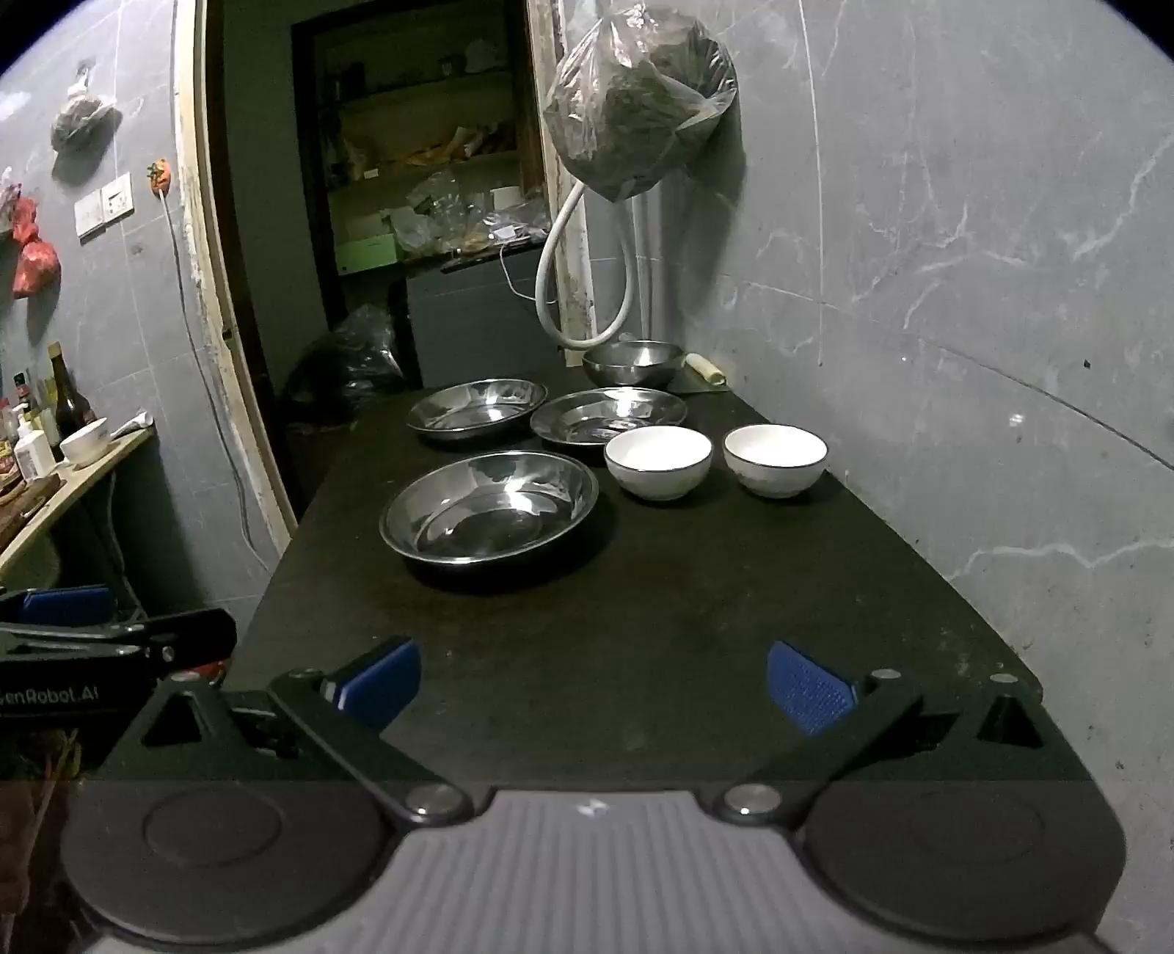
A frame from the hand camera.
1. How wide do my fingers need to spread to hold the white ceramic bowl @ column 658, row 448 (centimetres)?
7.9
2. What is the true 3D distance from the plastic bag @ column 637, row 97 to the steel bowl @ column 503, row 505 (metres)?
0.431
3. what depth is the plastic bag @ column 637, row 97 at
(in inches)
17.2
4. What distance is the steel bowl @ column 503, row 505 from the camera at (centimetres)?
42.8
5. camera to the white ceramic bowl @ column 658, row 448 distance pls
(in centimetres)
45.9
